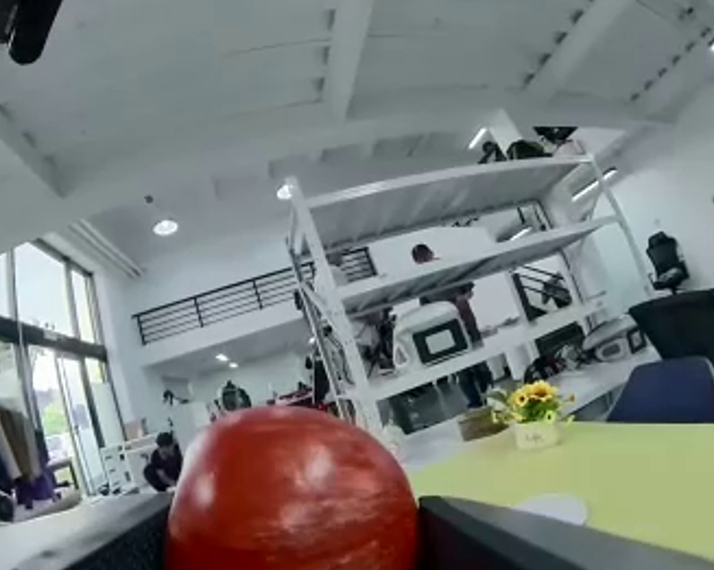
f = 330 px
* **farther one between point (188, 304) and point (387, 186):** point (188, 304)
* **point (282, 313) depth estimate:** 702cm
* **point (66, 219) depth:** 171cm
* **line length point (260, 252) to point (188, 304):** 203cm
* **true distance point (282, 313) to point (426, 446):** 589cm
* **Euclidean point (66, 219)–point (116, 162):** 52cm
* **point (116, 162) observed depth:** 179cm
